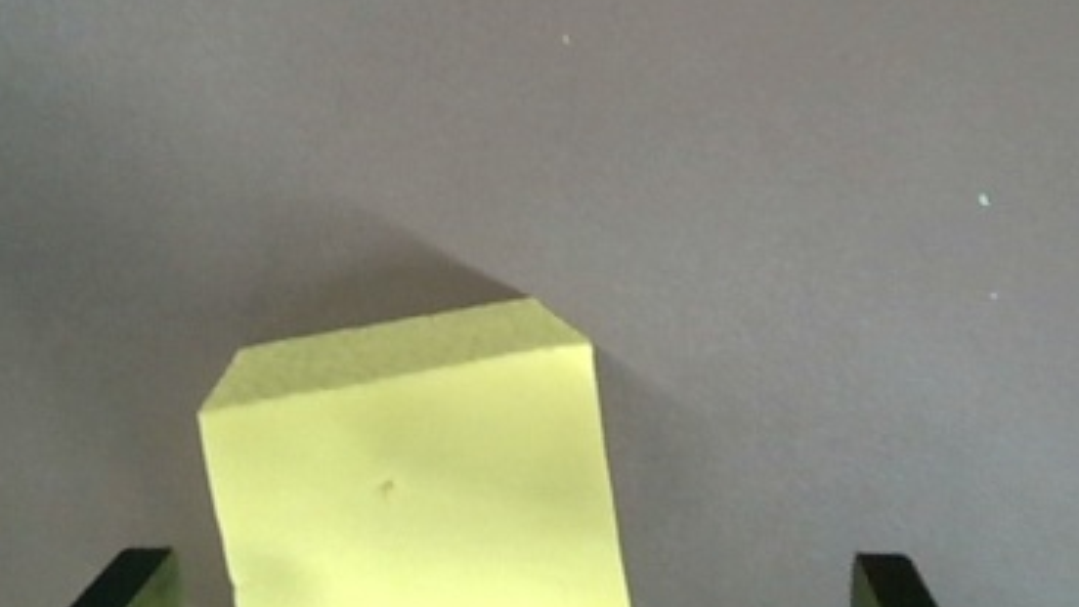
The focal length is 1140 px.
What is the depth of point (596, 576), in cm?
17.8
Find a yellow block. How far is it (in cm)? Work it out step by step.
Location: (411, 476)
Endpoints: (232, 581), (612, 509)
Apparent size = √((612 − 232)² + (581 − 509)²) = 387 px
Actual size ≈ 5.8 cm
Depth = focal length × actual size / apparent size = 1140 × 5.8 / 387 = 17.1 cm
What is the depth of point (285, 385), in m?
0.180
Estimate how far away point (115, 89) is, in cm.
22.1
